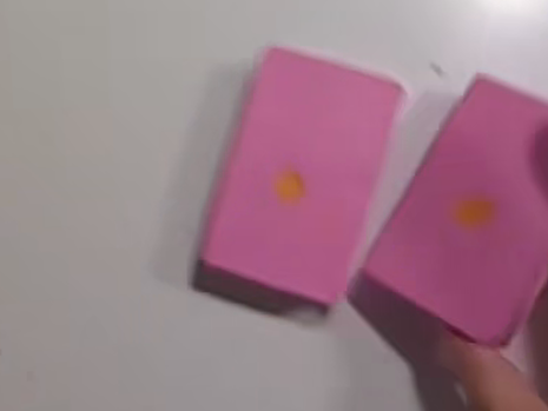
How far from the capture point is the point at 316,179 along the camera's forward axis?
10.15 inches

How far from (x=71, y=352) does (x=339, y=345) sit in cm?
8.5

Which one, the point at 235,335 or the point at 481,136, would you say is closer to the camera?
the point at 481,136

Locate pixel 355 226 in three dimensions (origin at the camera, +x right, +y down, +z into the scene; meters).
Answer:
(0.024, 0.006, 0.258)

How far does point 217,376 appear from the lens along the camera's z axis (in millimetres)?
278

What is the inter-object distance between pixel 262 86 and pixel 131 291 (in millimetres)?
78

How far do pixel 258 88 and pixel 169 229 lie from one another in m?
0.05

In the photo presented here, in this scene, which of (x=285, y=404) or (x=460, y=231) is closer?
(x=460, y=231)

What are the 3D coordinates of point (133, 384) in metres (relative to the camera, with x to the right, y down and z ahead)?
(-0.044, 0.056, 0.283)

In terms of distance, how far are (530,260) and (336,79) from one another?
0.08 metres

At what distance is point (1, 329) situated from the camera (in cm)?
28.6

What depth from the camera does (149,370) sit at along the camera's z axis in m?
0.28

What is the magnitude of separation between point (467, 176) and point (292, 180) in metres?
0.05

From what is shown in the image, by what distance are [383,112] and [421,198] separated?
0.092 feet

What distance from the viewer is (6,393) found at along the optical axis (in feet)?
0.94

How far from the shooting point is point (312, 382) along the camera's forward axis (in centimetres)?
27.4

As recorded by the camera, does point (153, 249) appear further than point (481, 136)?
Yes

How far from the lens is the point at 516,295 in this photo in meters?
0.24

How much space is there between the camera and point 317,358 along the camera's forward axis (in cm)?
27.4

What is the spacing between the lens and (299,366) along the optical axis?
275 millimetres

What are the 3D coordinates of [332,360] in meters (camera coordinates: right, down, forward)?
(0.018, 0.048, 0.273)
